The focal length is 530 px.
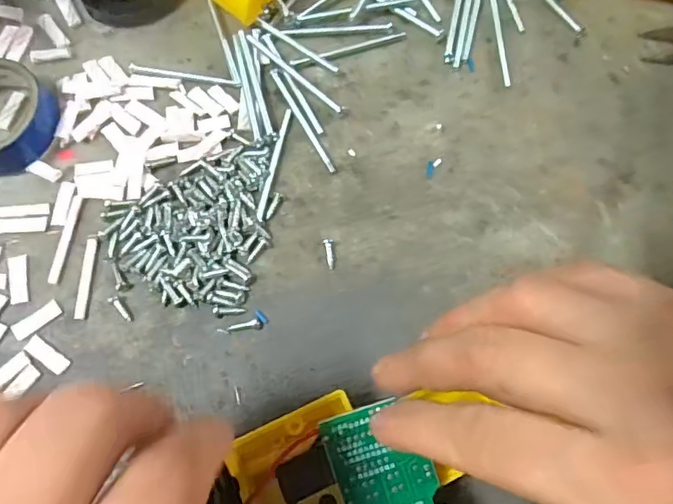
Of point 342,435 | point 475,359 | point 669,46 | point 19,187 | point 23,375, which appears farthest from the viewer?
point 669,46

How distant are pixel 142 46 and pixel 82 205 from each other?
0.091 metres

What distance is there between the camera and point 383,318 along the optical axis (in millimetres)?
236

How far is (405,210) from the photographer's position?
251 mm

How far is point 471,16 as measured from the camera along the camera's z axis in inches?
10.98

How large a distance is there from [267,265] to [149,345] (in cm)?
6.2

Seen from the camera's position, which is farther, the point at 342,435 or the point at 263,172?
the point at 263,172

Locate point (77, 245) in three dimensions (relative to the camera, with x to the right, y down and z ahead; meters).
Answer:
(-0.119, -0.003, 0.242)

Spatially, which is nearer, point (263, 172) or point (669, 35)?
point (263, 172)

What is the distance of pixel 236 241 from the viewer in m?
0.241

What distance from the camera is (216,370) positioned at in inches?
8.97

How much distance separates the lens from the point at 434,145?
0.261 meters

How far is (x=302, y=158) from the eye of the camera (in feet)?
0.846

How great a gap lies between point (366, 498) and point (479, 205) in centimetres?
14.0

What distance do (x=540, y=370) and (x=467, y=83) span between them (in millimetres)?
177

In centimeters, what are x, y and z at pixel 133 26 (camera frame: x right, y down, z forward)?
(-10.7, -11.9, 27.8)

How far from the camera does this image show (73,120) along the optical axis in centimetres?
25.8

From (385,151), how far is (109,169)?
0.133 meters

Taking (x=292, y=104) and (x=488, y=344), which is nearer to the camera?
(x=488, y=344)

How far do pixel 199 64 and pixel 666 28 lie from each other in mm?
241

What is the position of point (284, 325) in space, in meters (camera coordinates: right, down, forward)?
(-0.023, 0.032, 0.234)

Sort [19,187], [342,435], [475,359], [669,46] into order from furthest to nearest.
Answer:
[669,46], [19,187], [342,435], [475,359]

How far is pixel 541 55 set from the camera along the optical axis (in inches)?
10.81
